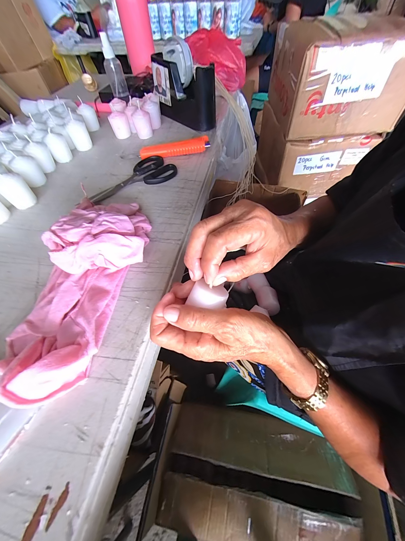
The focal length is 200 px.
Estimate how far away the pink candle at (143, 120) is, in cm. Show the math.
Edges: (137, 100), (149, 138)
Physical span ≈ 8.6 cm
Span in pixels = √((149 − 137)² + (138 − 100)²) = 40 px
Depth = focal length × physical span / span in pixels = 200 × 8.6 / 40 = 43.0 cm
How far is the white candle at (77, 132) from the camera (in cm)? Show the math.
Edges: (68, 108), (88, 150)
Physical span ≈ 9.9 cm
Span in pixels = √((88 − 68)² + (150 − 108)²) = 47 px
Depth = focal length × physical span / span in pixels = 200 × 9.9 / 47 = 42.1 cm
